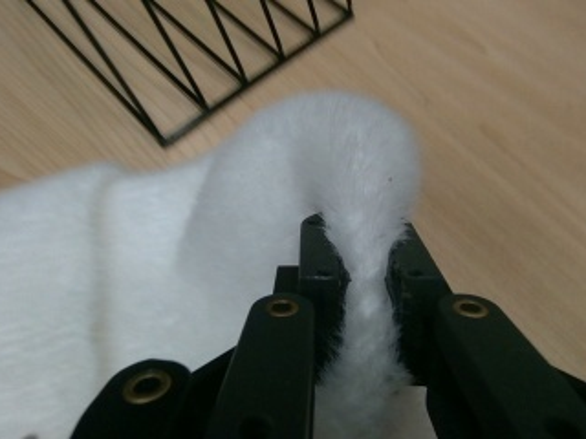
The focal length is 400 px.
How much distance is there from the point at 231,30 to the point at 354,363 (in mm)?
254

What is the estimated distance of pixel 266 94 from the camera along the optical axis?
0.823 feet

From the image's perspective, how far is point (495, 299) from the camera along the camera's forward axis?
0.638ft

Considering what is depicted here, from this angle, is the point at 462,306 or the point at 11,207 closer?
the point at 462,306

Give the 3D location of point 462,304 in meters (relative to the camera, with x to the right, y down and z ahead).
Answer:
(0.031, 0.016, 0.071)

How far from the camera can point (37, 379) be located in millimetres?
181

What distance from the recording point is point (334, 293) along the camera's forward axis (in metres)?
0.082

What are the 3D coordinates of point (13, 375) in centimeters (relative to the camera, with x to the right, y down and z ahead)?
(-12.1, 6.8, 18.1)

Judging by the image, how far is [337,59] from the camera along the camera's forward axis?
26.0 centimetres

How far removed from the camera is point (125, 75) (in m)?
0.260

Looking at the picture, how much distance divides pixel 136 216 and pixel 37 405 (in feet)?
0.307

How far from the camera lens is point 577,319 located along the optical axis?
18.8 cm

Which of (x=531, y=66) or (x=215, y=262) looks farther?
(x=531, y=66)

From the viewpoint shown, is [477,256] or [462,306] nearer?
[462,306]

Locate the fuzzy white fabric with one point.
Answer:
[361, 182]

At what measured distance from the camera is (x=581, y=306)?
190mm

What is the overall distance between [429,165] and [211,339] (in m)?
0.151

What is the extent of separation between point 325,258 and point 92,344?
0.481ft
